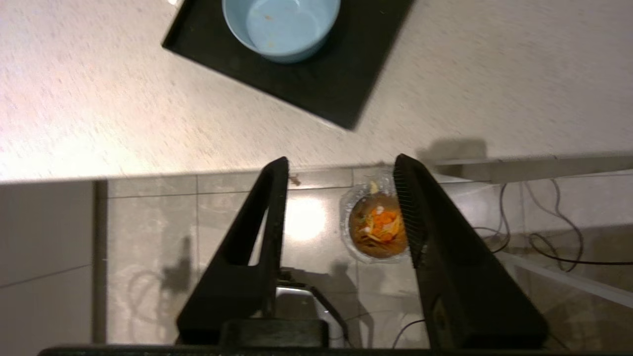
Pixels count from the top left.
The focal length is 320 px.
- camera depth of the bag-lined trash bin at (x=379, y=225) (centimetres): 93.9
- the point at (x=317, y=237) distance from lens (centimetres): 120.1
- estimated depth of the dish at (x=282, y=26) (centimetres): 37.8
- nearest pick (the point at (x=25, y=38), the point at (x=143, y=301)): point at (x=25, y=38)
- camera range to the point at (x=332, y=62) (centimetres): 38.4
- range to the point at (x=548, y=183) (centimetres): 113.6
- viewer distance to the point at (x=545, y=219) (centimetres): 113.2
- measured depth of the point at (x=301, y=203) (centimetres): 122.0
